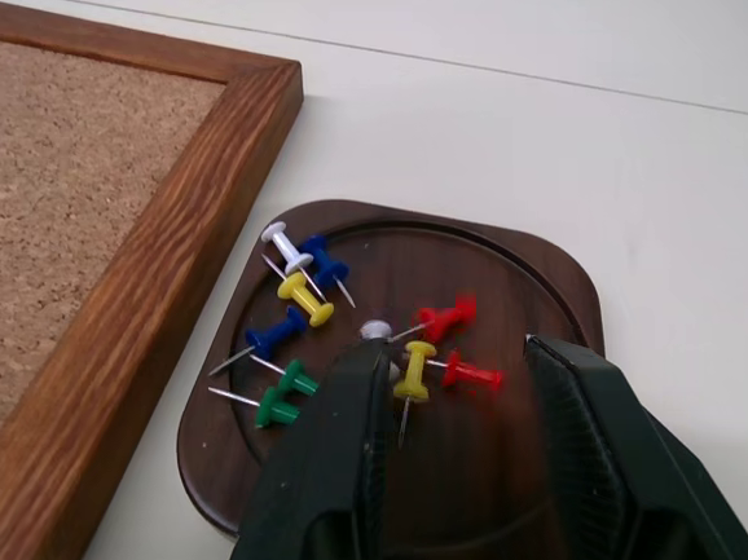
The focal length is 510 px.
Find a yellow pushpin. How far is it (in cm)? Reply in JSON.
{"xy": [294, 289], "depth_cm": 12.3}
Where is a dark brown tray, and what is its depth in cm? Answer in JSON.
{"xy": [470, 514], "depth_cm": 10.5}
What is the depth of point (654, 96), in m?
0.223
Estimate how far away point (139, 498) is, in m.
0.103
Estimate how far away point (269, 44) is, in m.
0.204
